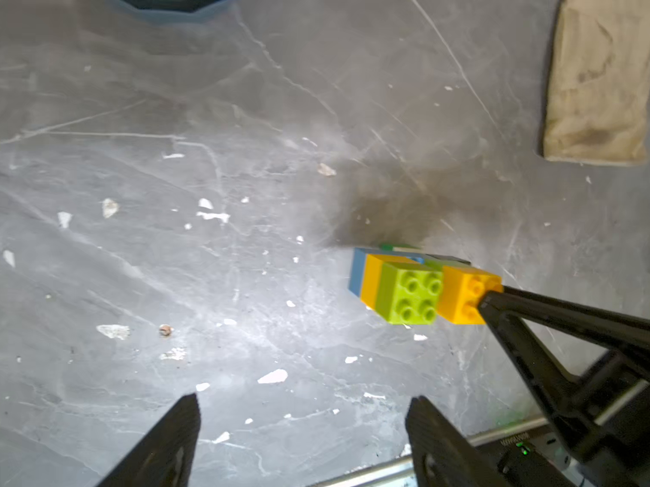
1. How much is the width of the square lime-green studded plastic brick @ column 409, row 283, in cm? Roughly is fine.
4 centimetres
